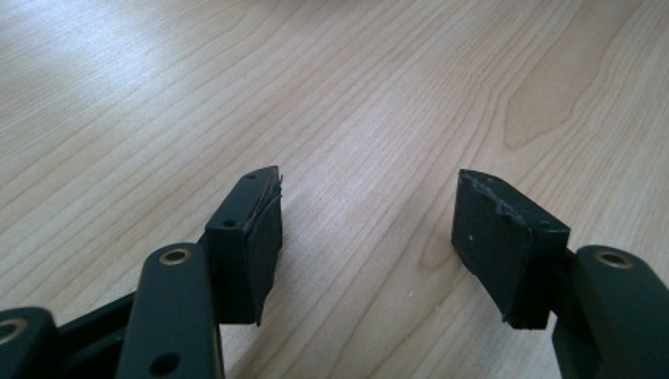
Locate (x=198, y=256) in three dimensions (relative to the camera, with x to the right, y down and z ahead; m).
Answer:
(-0.026, 0.013, 0.065)

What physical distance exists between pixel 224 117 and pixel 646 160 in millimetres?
157

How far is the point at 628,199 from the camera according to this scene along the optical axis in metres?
0.12

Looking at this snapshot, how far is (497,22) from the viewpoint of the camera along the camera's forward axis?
0.529 ft

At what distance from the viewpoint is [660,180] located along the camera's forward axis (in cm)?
12.0

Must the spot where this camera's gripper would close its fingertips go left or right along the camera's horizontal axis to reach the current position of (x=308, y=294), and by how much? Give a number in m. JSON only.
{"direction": "left", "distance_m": 0.017}

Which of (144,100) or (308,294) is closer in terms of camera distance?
(308,294)

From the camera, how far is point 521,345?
9.3cm

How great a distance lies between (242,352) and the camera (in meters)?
0.09

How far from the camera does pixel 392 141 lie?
4.96 inches

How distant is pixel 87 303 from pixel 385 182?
96 mm

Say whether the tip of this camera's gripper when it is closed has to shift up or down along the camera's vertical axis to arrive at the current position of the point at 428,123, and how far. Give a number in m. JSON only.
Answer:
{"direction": "up", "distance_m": 0.027}

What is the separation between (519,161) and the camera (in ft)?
0.40

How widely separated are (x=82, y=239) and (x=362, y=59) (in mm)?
122

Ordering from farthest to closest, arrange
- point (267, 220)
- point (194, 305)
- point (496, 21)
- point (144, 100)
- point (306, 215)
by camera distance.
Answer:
point (496, 21) → point (144, 100) → point (306, 215) → point (267, 220) → point (194, 305)

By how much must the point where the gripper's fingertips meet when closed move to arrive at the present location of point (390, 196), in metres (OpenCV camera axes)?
(0.009, 0.000, 0.003)

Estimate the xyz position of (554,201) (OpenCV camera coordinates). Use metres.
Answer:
(0.075, 0.004, 0.115)

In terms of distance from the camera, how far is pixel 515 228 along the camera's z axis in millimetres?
69

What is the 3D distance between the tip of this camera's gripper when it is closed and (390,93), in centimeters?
4.9

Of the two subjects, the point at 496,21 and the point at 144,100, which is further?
the point at 496,21

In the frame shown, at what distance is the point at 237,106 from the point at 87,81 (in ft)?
0.21

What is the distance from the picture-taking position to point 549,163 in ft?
0.40

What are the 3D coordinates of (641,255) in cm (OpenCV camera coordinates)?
(9.7, 2.1, 10.7)

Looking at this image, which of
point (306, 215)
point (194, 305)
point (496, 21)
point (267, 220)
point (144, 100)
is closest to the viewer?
point (194, 305)

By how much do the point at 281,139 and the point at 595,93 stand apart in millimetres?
130

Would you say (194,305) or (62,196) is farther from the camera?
(62,196)

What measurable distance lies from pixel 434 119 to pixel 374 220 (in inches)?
1.95
